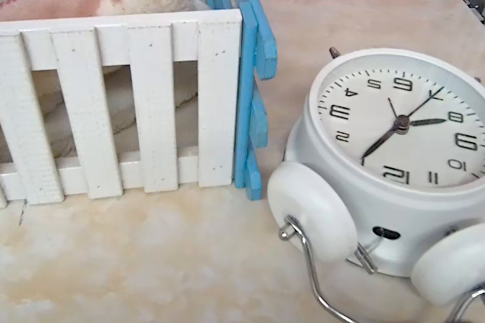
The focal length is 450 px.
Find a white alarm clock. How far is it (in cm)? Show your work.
Pixel: (400, 148)
Endpoints: (384, 272), (443, 61)
Size in the image = √((443 - 384)² + (272 - 61)²) = 219 px
True size ≈ 11.8 cm
Distance from the camera = focal length × true size / size in the image = 450 × 11.8 / 219 = 24.2 cm
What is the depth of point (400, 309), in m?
0.215
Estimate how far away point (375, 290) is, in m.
0.222
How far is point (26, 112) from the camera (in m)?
0.213
